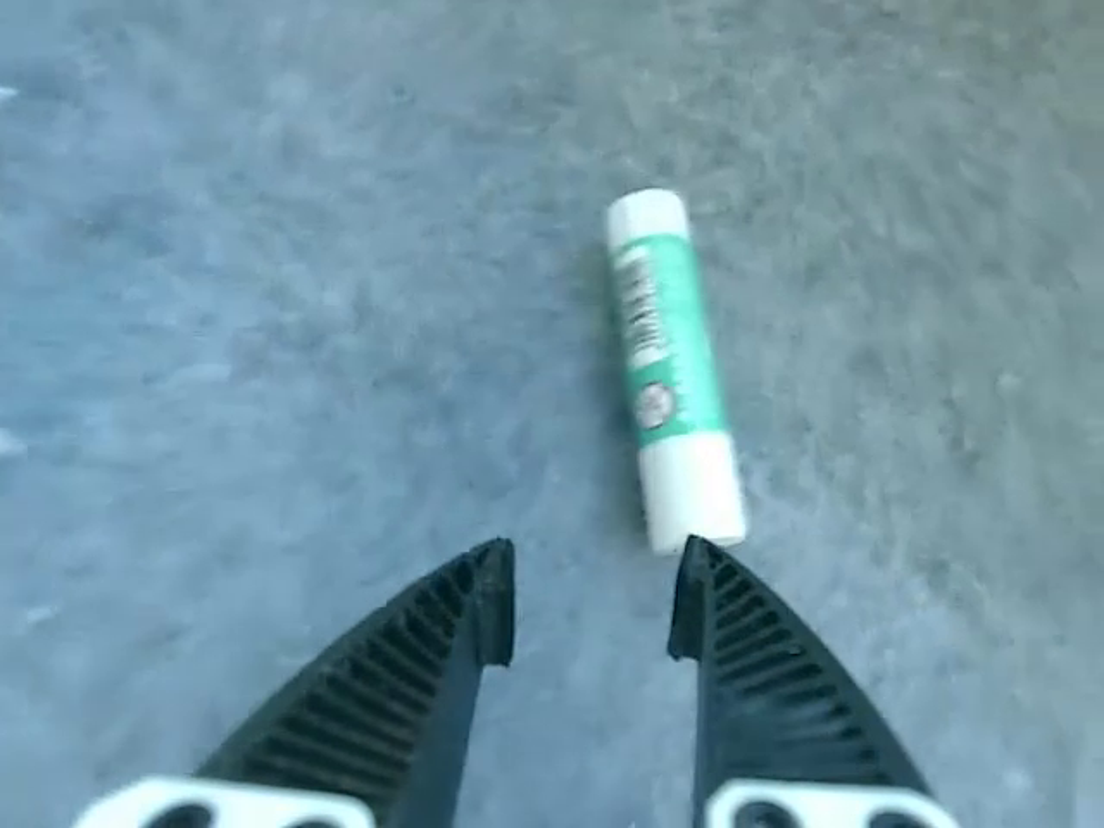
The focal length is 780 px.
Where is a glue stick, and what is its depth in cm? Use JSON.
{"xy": [687, 449], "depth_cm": 15.9}
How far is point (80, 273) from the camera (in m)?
0.189
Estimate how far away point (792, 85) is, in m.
0.214
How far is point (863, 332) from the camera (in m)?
0.190
